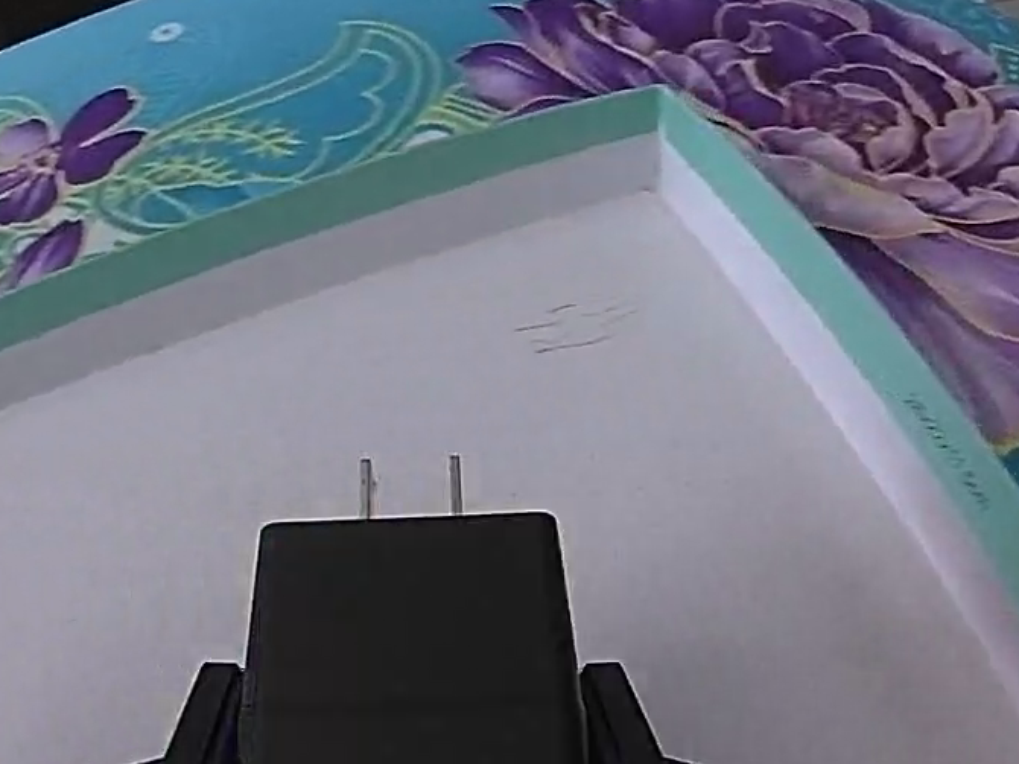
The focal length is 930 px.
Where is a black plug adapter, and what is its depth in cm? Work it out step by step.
Pixel: (409, 719)
Endpoints: (239, 735), (586, 724)
Apparent size = sqrt((586 - 239)**2 + (735 - 724)**2) = 347 px
True size ~ 3.7 cm
Distance = focal length * true size / apparent size = 930 * 3.7 / 347 = 9.9 cm
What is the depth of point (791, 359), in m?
0.193
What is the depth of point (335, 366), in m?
0.211
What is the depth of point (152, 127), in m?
0.282
